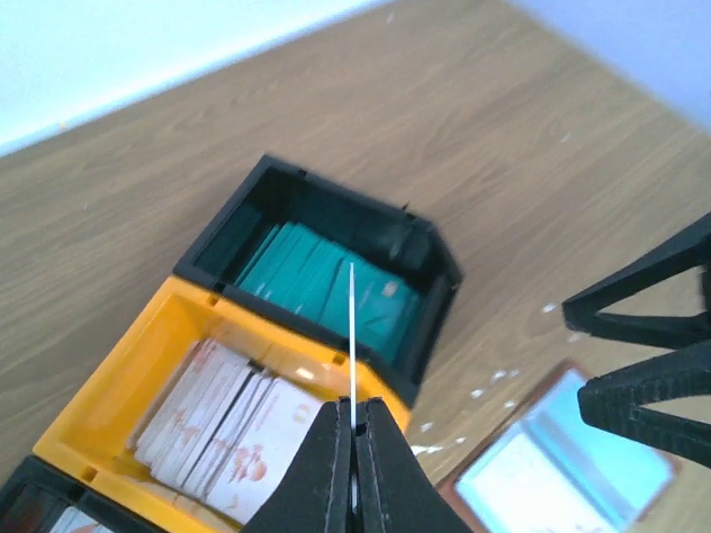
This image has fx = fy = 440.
Distance from the surface at (54, 436) to the surface at (573, 480)? A rough figure will do.
Somewhere around 327 millimeters.
Of the surface at (411, 267) and the surface at (617, 413), which lies nearer to the camera?
I'd say the surface at (617, 413).
Let me know the depth of the surface at (573, 480). A rough figure will do.
About 307 millimeters from the camera.
what is distance of the surface at (702, 168) to the camera
A rough figure will do.
It's roughly 491 millimeters from the lens.
Guess how far the surface at (54, 436) is from the lens. A rough figure will do.
The surface at (54, 436) sits about 228 millimeters away.
